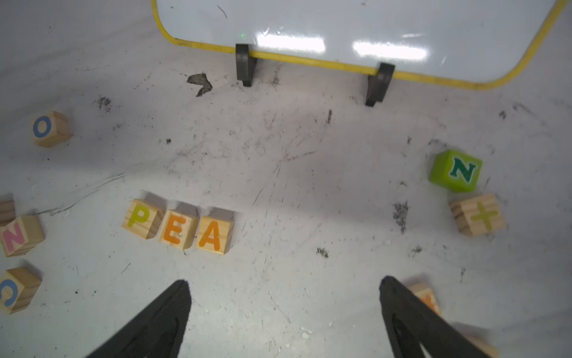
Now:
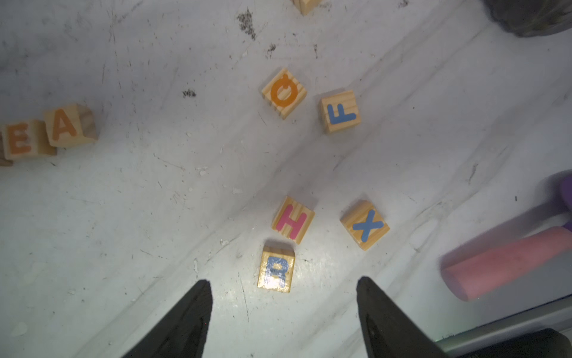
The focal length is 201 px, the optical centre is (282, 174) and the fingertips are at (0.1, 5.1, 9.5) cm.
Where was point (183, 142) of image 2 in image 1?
[299, 295]
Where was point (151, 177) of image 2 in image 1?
[258, 312]
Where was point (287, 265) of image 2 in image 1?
out of view
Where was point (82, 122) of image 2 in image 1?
[227, 239]
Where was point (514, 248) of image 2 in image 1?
out of view
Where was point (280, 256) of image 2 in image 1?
out of view
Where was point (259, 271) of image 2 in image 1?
out of view
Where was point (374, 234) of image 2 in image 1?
out of view
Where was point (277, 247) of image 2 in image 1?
out of view
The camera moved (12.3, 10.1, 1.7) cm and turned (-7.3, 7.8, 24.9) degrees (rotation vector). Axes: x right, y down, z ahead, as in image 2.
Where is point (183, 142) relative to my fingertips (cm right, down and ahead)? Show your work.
Same point in image 1: (299, 295)
Lens distortion: small
With the camera's turn undone = (299, 295) rotated by (7.3, -7.8, -24.9) degrees = (313, 250)
Shift in x = 313 - 183 = 130 px
Pixels from centre = 313 - 282 = 31 px
Depth = (focal length * move right - pixels from centre * move ahead) / shift = (201 * 12.3 - 31 * 1.7) / 130 = (2472.3 - 52.7) / 130 = 2419.6 / 130 = 18.6 cm
Right of the camera ~ -9.2 cm
Down from the camera ~ -2.8 cm
Offset = (right, down, depth) - fingertips = (-9.2, -2.8, 18.6) - (0.1, 5.1, 9.5) = (-9.3, -7.9, 9.1) cm
Between the fingers? no
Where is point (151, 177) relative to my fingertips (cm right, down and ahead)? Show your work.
Same point in image 1: (258, 312)
Lens distortion: small
With the camera's turn undone = (258, 312) rotated by (7.3, -7.8, -24.9) degrees = (285, 281)
Shift in x = 285 - 151 = 134 px
Pixels from centre = 285 - 282 = 3 px
Depth = (focal length * move right - pixels from centre * move ahead) / shift = (201 * 12.3 - 3 * 1.7) / 134 = (2472.3 - 5.1) / 134 = 2467.2 / 134 = 18.4 cm
Right of the camera = (x - centre x) * depth / focal length = (151 - 282) * 18.4 / 201 = -12.0 cm
Down from the camera = (y - centre y) * depth / focal length = (177 - 174) * 18.4 / 201 = 0.3 cm
Offset = (right, down, depth) - fingertips = (-12.0, 0.3, 18.4) - (0.1, 5.1, 9.5) = (-12.1, -4.8, 8.9) cm
Between the fingers? no
